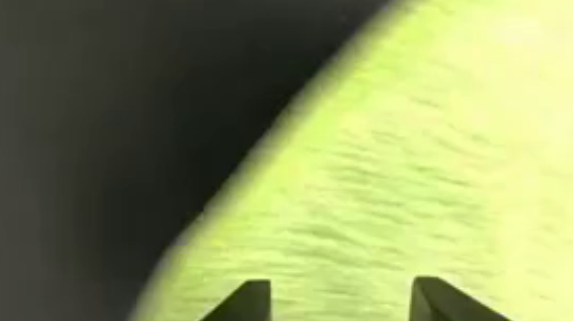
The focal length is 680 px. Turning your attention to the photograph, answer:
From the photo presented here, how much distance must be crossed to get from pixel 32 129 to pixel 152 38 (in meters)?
0.029

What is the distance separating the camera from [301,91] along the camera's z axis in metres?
0.121

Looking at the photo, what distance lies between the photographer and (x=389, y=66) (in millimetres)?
117

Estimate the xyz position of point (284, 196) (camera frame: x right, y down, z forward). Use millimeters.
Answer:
(0, 7, 124)

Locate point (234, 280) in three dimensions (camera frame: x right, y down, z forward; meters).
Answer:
(-0.010, 0.023, 0.128)

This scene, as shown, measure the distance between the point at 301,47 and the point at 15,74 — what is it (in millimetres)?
53

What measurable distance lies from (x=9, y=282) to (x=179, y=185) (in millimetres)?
41

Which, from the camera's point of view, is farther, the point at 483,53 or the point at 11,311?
the point at 11,311

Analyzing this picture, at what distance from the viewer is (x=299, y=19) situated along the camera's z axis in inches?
4.67

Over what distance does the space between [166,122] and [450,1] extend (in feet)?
0.175

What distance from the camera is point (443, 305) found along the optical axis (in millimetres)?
92

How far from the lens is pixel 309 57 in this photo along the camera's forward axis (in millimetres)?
120

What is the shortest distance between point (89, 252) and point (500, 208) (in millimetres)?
77

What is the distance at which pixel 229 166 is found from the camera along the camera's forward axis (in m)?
0.125

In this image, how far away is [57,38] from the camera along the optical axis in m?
0.123

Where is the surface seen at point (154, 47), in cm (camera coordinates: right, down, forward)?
(-2.4, -2.0, 12.2)

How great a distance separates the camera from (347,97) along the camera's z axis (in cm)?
11.9

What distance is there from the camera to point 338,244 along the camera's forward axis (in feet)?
0.407
